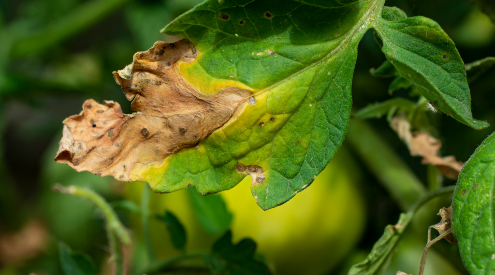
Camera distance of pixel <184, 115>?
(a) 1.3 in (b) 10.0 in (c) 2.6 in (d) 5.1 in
d
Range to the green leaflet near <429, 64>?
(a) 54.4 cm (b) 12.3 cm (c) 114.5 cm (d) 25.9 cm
b
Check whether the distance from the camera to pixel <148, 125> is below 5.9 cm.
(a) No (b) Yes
a
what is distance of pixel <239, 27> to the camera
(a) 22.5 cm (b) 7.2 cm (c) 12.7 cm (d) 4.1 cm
c
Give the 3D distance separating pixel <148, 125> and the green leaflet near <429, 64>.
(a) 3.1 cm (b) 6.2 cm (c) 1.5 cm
b
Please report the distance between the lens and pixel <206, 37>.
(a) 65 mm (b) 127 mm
b
